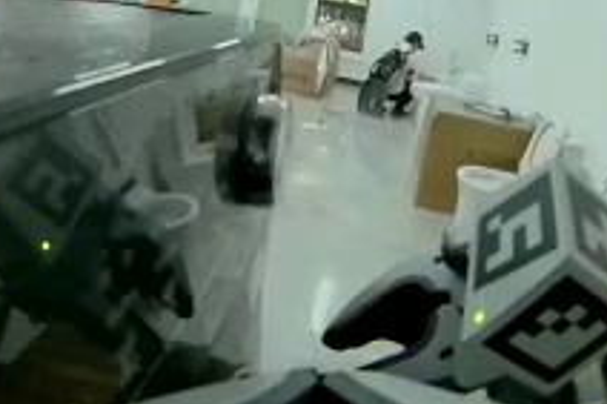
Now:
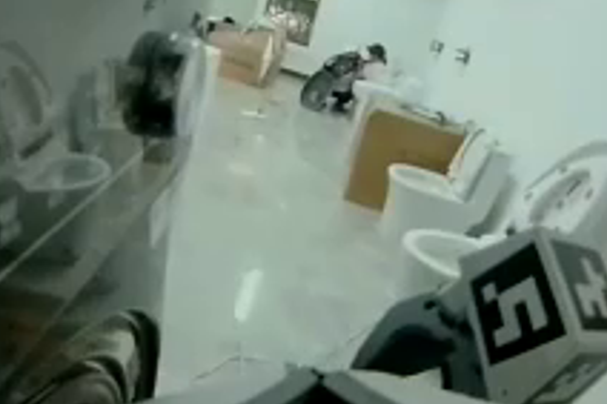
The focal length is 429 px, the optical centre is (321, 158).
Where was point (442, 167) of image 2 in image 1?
[512, 165]
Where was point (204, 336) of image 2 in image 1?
[283, 353]
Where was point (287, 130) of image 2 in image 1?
[349, 139]
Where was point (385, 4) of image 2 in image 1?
[434, 1]
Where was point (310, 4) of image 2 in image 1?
[359, 9]
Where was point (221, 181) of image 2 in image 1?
[289, 197]
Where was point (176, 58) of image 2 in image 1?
[266, 123]
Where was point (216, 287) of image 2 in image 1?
[292, 305]
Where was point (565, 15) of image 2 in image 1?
out of view
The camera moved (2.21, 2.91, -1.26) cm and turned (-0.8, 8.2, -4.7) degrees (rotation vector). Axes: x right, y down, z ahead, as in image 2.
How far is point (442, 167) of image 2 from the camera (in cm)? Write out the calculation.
Match in image 1: (512, 165)
Lens distortion: too large to triangulate
Estimated depth ≈ 258.8 cm
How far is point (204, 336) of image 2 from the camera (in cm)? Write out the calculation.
Match in image 1: (283, 353)
Lens distortion: too large to triangulate
Estimated depth ≈ 141.4 cm
